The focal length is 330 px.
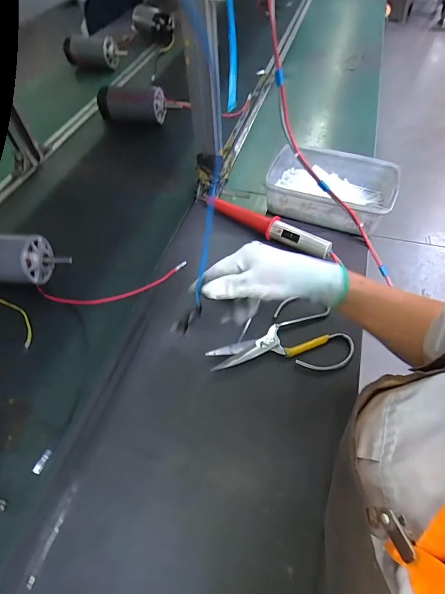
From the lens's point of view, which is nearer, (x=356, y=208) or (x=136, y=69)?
(x=356, y=208)

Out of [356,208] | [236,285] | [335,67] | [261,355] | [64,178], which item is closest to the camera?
[236,285]

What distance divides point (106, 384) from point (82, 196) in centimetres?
42.7

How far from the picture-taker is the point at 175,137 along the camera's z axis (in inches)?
35.01

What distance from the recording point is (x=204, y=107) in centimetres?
57.8

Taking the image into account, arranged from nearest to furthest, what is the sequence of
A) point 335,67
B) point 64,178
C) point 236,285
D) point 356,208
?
point 236,285, point 356,208, point 64,178, point 335,67

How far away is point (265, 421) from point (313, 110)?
1.06m

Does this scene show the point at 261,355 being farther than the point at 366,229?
No

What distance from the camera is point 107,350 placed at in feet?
1.59

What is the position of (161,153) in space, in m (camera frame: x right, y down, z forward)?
(-0.164, -0.381, 0.893)

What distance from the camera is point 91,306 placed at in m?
0.53

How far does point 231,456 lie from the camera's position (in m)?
0.41

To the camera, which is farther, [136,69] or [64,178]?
[136,69]

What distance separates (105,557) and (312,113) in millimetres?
1238

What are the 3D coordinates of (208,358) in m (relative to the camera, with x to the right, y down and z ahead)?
(-0.020, 0.085, 0.465)

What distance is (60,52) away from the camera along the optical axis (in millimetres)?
1096

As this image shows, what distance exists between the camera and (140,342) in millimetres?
483

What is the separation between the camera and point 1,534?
35.4 cm

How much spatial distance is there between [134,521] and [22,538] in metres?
0.12

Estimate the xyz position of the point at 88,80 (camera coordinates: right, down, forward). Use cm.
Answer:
(-45.1, -73.1, 113.0)

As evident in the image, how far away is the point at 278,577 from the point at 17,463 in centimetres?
31.9

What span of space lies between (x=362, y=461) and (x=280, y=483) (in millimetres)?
176

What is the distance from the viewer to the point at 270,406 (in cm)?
44.0
